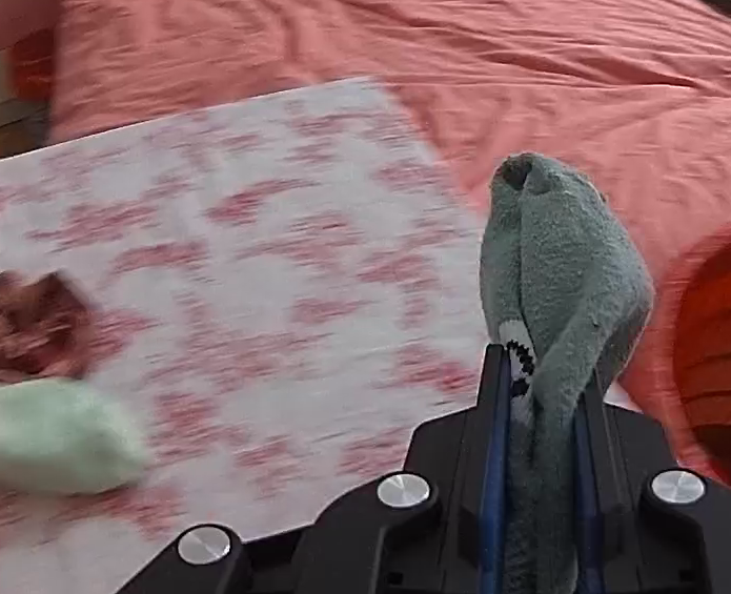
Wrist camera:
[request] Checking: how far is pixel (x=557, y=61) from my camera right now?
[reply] The z-distance from the camera to pixel (x=557, y=61) is 1070 millimeters.
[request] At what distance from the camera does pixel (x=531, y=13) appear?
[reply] The distance between the lens and pixel (x=531, y=13) is 1229 millimeters.
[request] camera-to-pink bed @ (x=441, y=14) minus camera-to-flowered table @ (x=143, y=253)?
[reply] Depth-wise, the pink bed @ (x=441, y=14) exceeds the flowered table @ (x=143, y=253) by 849 millimeters.
